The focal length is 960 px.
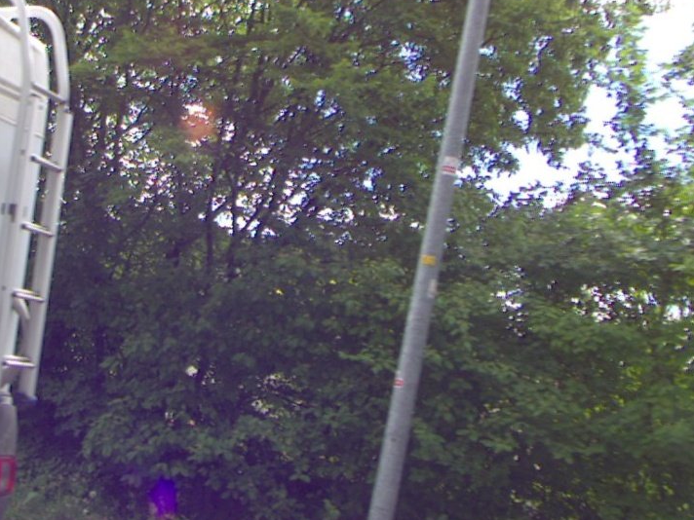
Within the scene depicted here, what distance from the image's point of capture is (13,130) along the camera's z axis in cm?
403

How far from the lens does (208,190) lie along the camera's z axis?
10.6m

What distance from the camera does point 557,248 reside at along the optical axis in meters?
7.70

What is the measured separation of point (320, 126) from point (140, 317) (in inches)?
78.8

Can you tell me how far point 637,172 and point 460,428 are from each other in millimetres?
2079

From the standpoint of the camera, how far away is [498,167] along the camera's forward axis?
11.7m

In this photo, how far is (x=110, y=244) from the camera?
30.1 feet

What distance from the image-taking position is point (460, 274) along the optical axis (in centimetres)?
808

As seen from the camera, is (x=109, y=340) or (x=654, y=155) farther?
(x=109, y=340)

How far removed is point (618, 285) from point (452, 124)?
9.08 ft

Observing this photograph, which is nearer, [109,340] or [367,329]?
[367,329]

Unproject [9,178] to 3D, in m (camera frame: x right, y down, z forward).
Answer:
(-1.46, -0.35, 4.02)

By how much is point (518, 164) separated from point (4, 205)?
8.16 meters

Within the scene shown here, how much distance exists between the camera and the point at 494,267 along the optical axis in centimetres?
793

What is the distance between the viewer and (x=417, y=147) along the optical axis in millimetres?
8438

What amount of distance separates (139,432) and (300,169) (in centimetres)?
269

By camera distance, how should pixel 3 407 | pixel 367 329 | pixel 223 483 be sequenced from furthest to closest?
pixel 223 483
pixel 367 329
pixel 3 407

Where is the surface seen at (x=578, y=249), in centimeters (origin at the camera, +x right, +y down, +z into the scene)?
(163, -5, 758)

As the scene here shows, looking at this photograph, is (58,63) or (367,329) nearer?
(58,63)

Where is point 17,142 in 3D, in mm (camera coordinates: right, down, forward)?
(-1384, -487, 3923)

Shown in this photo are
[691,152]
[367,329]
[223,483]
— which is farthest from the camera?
[223,483]

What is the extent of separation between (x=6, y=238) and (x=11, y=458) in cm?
95

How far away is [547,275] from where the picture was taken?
770 cm
